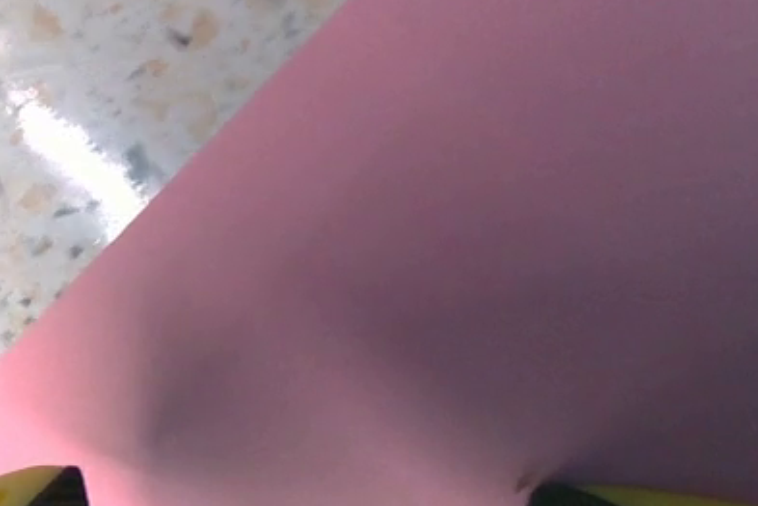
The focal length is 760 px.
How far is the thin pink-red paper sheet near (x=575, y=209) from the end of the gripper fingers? about 1.8 in
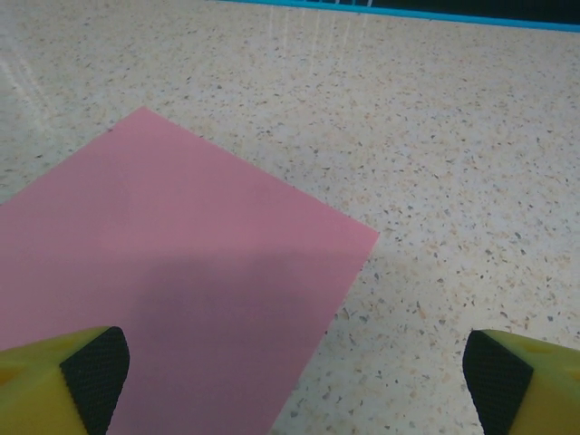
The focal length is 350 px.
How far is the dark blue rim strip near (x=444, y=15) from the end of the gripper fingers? about 16.4 in
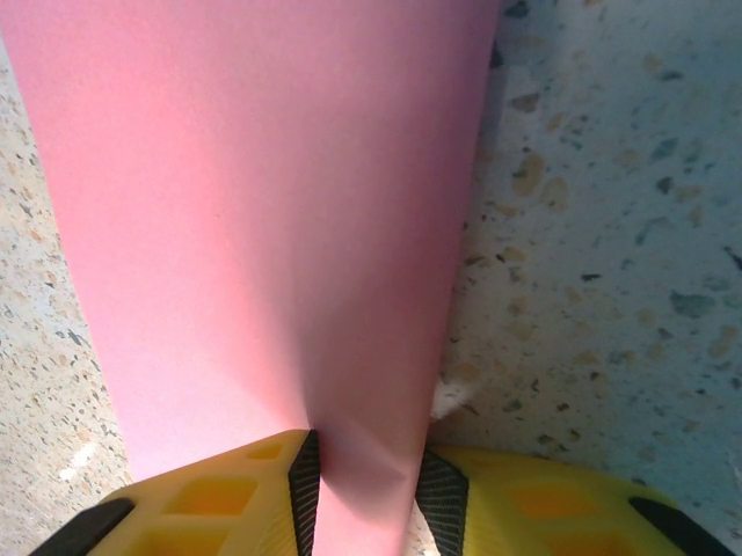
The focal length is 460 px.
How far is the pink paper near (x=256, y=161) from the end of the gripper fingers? about 2.4 in
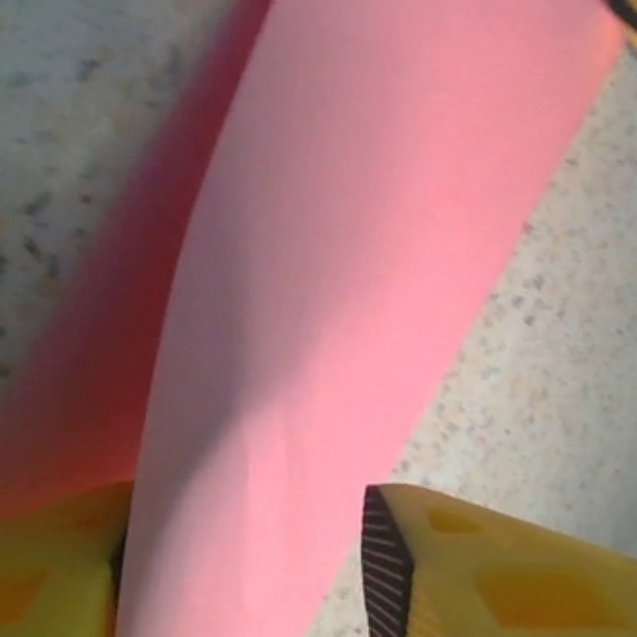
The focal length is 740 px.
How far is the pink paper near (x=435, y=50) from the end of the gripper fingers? about 2.9 in
